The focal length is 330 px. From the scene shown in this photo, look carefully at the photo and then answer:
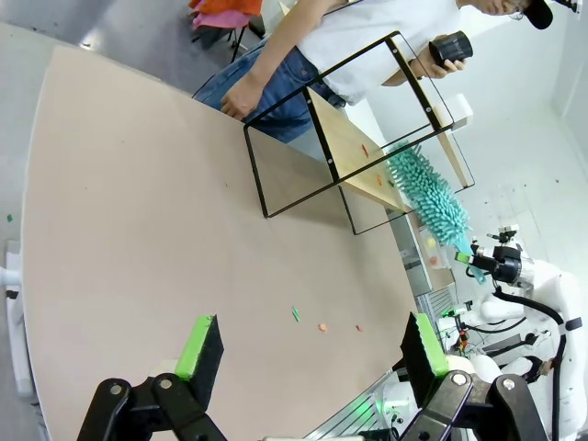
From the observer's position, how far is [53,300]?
25.7 centimetres

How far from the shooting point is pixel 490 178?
3740 mm

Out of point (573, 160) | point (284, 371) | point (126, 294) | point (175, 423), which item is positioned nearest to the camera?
point (175, 423)

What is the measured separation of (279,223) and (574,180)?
4.293 meters

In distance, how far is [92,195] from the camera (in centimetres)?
33.8

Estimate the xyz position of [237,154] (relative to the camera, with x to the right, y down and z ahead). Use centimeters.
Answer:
(-12.4, -16.3, 62.9)

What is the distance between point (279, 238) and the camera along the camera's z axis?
64.7cm

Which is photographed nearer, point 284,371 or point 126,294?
point 126,294

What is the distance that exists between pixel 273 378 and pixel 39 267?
1.186ft

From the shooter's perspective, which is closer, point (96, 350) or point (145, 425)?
point (145, 425)

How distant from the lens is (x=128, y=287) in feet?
1.111

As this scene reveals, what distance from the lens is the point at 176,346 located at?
1.177ft

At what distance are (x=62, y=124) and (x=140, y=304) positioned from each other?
0.813 feet

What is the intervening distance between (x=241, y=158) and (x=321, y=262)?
295 millimetres

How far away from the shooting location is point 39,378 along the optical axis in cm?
21.2

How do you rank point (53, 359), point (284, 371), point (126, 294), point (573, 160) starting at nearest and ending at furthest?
point (53, 359) < point (126, 294) < point (284, 371) < point (573, 160)

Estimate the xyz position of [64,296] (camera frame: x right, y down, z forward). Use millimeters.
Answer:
(-235, 58, 269)

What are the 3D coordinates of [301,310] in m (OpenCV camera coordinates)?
(0.002, 0.137, 0.615)

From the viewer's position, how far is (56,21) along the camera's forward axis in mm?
943

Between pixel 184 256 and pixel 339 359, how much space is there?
40.3 centimetres

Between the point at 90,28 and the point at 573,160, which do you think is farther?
the point at 573,160

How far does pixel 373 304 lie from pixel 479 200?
3.600 metres

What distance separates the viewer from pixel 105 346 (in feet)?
0.935
